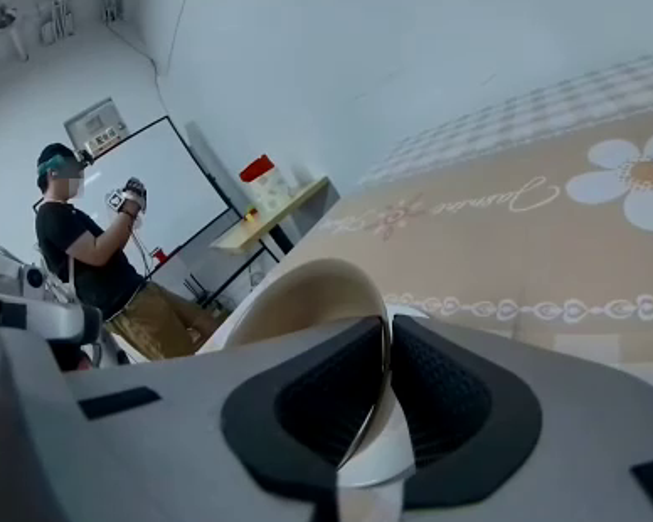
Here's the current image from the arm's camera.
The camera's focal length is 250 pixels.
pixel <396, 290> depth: 0.281 m.
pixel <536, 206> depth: 0.212 m.
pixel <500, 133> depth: 0.376 m.
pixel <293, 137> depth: 1.320 m.
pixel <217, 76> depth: 1.365 m.
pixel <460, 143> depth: 0.461 m.
